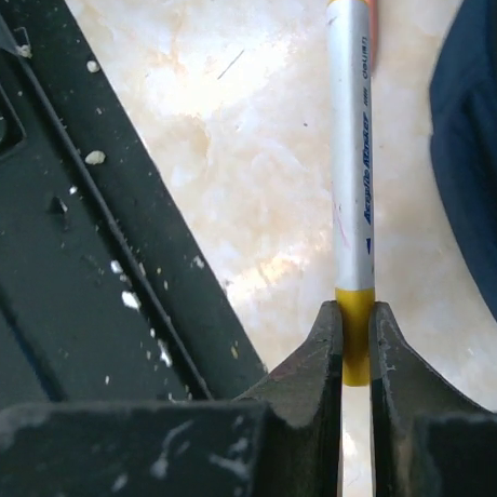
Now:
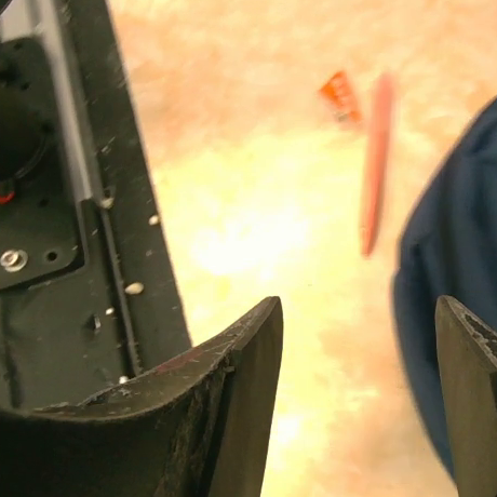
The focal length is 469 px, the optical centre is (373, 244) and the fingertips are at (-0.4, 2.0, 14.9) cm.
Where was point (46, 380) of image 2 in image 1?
[29, 278]
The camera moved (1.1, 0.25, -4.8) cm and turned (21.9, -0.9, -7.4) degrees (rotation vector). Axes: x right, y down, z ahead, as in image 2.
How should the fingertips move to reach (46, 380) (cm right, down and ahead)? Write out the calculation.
In image 1: (29, 278)
Lens distortion: small
Without the rotation = (29, 278) rotated by (-21.9, 0.9, 7.4) degrees = (-3, 420)
Parallax in x = -3 - 46 = -49 px
Pixels from centre = -3 - 373 = -376 px
Depth = (focal length * move right - pixels from centre * move ahead) / parallax = (469 * 1.1 - (-376) * (-4.8)) / (-49) = (515.9 - 1804.8) / (-49) = -1288.9 / (-49) = 26.3 cm
Right of the camera: about -18.5 cm
Down from the camera: about 7.8 cm
Offset = (right, down, depth) - fingertips = (-18.5, 7.8, 26.3) - (-0.4, 2.0, 14.9) = (-18.1, 5.8, 11.4) cm
Between the fingers? no
